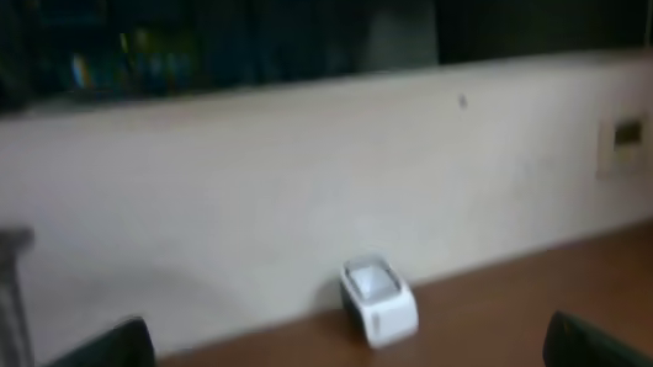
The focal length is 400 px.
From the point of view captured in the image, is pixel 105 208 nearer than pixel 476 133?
Yes

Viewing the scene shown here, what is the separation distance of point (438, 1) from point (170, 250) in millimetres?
611

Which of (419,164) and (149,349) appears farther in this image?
(419,164)

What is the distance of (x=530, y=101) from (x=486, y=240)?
0.293m

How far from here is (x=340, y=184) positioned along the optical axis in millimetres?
685

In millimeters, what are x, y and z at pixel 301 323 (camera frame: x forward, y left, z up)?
(694, 43, -244)

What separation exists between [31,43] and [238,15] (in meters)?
0.270

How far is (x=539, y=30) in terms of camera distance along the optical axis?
30.30 inches

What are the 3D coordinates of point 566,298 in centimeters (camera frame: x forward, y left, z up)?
(66.2, -41.9, -20.1)

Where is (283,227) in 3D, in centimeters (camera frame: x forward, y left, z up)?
(66.8, 6.9, -7.3)

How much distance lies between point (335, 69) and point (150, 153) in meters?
0.313

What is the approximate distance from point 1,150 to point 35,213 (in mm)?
89

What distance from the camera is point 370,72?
2.243ft

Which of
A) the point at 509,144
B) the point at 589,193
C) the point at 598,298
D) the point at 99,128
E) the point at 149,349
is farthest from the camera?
the point at 589,193

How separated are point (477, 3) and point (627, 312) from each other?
589mm

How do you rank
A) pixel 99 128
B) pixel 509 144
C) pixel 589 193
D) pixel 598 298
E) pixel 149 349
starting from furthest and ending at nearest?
1. pixel 589 193
2. pixel 509 144
3. pixel 598 298
4. pixel 99 128
5. pixel 149 349

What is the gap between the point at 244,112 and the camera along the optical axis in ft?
2.048

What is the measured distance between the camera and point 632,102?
862 millimetres

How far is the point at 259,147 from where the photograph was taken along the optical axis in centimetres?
63.8

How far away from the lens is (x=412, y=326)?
598 millimetres

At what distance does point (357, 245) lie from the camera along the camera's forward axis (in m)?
0.711

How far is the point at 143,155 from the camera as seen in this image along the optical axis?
59.3 centimetres

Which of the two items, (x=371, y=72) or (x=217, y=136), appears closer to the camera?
(x=217, y=136)
